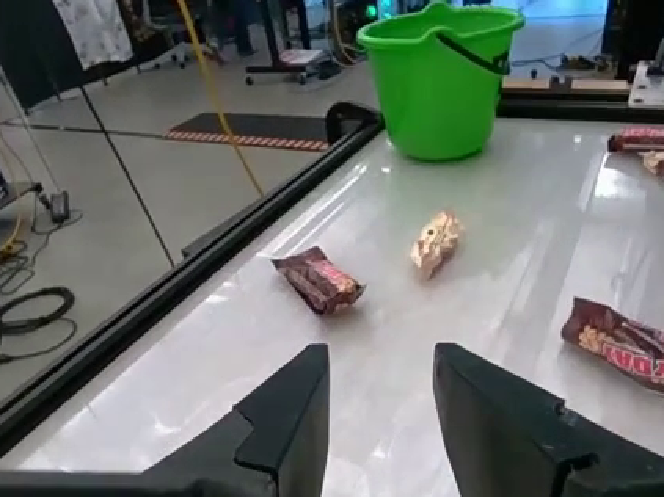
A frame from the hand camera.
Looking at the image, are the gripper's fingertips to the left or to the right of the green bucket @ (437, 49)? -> left
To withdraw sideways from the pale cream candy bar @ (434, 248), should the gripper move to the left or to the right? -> left
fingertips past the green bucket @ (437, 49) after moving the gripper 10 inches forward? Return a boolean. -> false
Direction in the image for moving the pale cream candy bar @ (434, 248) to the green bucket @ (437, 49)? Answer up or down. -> up
